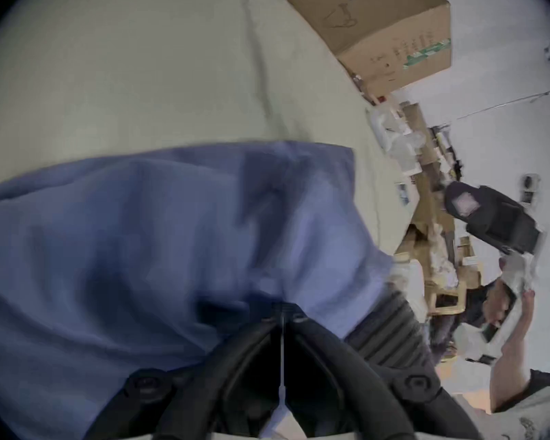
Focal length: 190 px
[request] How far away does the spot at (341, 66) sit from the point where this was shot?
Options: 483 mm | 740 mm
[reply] 483 mm
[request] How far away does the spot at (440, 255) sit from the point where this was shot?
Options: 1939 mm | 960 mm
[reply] 960 mm
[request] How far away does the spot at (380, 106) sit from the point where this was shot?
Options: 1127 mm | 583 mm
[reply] 583 mm
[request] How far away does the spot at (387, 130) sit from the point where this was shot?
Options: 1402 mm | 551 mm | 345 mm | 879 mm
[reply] 551 mm
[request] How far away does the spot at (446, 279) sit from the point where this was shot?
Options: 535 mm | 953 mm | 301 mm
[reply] 953 mm
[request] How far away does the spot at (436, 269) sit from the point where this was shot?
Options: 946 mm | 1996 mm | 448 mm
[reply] 946 mm
